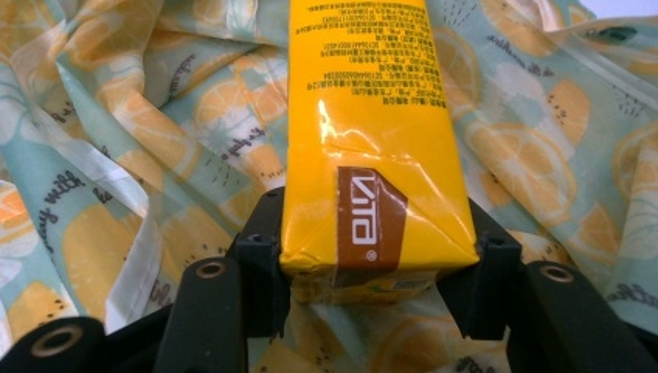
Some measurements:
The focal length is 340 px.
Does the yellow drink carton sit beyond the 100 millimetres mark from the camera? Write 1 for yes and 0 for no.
0
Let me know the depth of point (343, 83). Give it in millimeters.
73 millimetres
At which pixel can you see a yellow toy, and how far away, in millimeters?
Not in this picture
